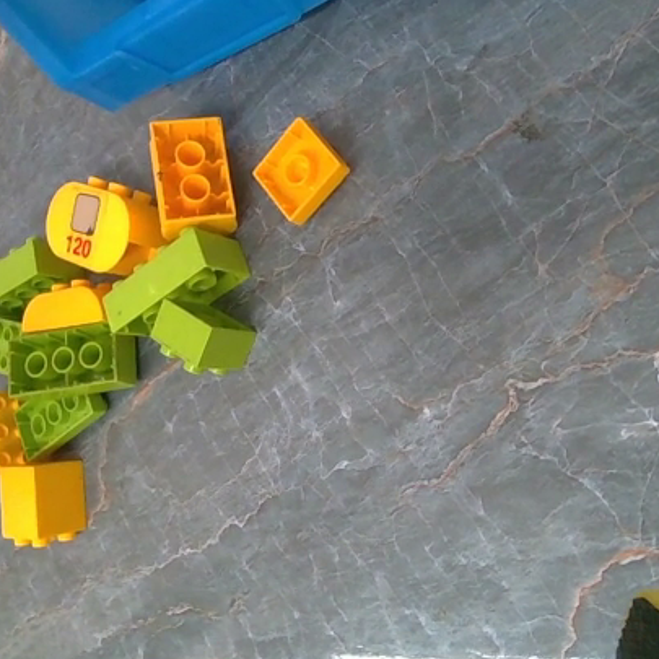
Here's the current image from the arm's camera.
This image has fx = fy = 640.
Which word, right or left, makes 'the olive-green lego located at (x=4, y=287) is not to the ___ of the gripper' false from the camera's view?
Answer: left
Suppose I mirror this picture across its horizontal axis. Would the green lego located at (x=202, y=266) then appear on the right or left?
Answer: left
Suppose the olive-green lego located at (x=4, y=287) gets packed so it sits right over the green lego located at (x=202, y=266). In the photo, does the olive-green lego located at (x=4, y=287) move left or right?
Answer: right
